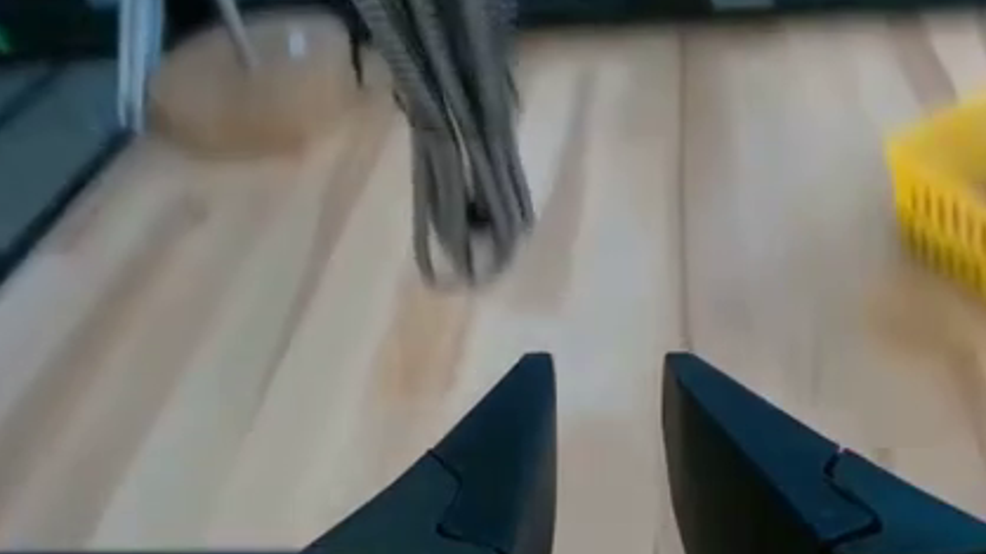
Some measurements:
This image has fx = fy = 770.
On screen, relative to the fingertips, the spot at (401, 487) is lower.
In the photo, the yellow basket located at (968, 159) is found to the right of the gripper.
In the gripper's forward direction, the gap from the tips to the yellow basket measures 261 millimetres.
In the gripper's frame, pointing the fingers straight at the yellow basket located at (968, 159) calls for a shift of 186 millimetres right and 24 millimetres down.
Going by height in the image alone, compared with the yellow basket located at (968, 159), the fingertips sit lower.
